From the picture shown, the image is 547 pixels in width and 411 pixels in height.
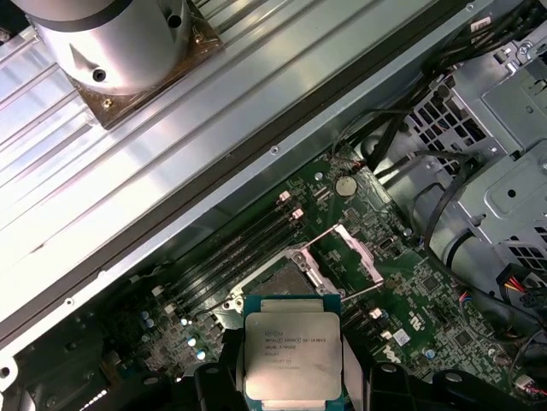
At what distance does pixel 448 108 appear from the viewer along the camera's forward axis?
275 millimetres

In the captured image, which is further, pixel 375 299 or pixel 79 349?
pixel 375 299

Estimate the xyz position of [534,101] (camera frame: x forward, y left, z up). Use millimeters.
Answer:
(252, -197, 81)

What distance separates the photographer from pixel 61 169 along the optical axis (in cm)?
34.6

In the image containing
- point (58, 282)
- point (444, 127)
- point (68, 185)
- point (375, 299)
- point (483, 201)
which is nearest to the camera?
point (58, 282)

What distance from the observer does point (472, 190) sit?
246mm

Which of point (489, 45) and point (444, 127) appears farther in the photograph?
point (444, 127)

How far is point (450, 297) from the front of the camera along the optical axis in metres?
0.32

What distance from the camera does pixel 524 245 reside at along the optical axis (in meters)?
0.30

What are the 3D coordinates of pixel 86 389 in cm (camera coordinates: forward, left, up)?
(26.1, 14.6, -14.0)

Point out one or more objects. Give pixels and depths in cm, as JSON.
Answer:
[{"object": "cpu cover", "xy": [362, 250], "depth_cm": 27.1}]

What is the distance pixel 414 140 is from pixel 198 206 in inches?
10.27

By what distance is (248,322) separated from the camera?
14.8 cm

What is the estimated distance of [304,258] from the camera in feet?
1.05

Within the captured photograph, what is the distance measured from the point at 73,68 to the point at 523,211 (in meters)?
0.40

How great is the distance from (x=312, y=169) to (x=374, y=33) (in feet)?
0.51

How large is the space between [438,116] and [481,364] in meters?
0.23

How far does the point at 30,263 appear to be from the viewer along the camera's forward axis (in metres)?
0.34
